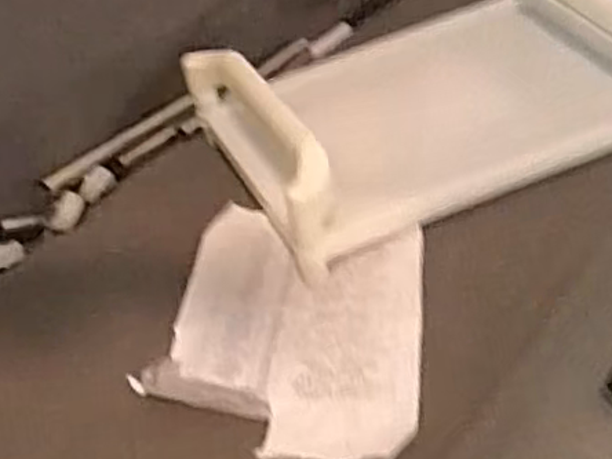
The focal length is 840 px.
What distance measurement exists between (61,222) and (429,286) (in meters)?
0.385

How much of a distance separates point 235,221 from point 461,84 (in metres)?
0.322

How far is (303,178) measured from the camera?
69.0 centimetres

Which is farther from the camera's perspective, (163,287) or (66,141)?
(66,141)

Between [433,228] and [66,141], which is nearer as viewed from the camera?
[433,228]

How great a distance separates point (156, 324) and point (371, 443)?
23.8 cm

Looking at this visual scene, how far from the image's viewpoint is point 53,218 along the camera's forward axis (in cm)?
86.6

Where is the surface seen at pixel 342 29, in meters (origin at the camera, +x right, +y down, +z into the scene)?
(0.052, -0.277, 1.176)

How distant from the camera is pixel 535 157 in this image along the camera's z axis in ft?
2.531

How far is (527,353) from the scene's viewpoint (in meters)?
0.691

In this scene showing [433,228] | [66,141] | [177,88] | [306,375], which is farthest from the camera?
[177,88]

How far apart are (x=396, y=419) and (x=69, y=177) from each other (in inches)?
17.81

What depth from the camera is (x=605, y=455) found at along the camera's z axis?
3.099 ft

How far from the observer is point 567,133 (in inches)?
31.11

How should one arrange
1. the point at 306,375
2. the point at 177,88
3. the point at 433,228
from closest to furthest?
the point at 306,375 → the point at 433,228 → the point at 177,88

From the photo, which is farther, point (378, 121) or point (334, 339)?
point (378, 121)

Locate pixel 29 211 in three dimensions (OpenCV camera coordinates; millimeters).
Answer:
(-278, -17, 872)

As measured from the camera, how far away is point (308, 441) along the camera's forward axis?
1.959ft

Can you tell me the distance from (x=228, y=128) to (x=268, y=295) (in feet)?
0.768

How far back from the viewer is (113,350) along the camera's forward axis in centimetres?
73.0

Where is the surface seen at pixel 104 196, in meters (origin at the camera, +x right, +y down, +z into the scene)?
(-0.213, -0.034, 0.910)

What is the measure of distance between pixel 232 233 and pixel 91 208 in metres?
0.179

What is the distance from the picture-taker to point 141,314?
742 millimetres
